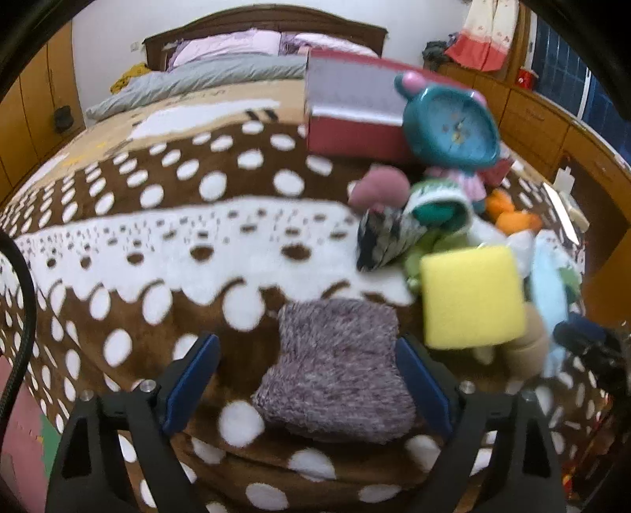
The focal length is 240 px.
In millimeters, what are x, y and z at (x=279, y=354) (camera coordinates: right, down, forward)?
(-14, 46, 125)

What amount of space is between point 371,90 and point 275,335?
1.203ft

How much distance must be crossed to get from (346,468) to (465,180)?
229 mm

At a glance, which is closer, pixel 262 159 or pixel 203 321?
pixel 203 321

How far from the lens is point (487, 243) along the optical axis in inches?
6.13

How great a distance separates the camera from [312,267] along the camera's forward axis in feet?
0.51

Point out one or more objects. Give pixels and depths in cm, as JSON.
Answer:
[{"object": "open red box", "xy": [351, 111], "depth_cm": 29.2}, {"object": "teal doll-shaped clock", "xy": [454, 126], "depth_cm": 16.6}, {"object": "spotted brown blanket", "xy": [158, 276], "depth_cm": 15.2}, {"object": "fuzzy purple sock", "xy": [335, 367], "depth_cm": 10.6}, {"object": "yellow sponge", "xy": [471, 296], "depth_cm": 10.9}]

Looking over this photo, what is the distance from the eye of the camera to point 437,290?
11.7 cm

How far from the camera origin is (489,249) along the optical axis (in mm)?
113

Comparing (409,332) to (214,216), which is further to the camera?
(214,216)

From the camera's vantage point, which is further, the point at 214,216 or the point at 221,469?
the point at 214,216

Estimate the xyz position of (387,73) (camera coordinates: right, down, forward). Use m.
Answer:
(0.121, -0.291, 0.254)

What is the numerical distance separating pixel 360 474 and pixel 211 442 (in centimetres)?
7.9

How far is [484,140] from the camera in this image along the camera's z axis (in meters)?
0.17

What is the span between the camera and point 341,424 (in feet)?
0.29

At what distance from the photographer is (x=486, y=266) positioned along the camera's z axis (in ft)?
0.36

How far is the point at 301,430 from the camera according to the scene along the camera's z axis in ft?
0.32

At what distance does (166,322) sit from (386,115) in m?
0.38
